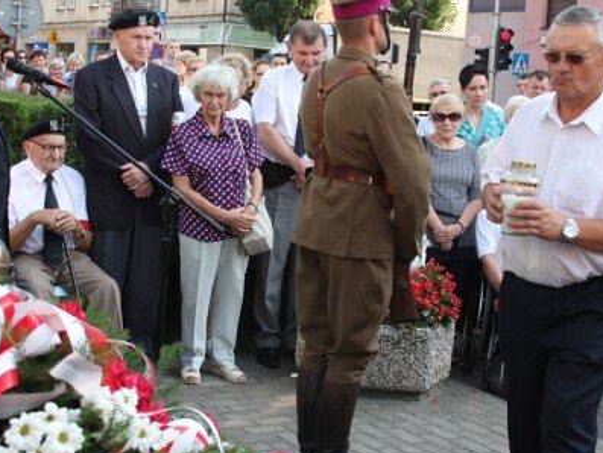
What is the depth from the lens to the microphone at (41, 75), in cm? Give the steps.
Edge pixels: (8, 58), (68, 88)
Actual span across the line of sight ≈ 30.5 cm
Span in pixels = √((68 - 8)² + (88 - 58)²) = 67 px
Focal length ≈ 1100 px
Depth = focal length × actual span / span in pixels = 1100 × 30.5 / 67 = 500.7 cm
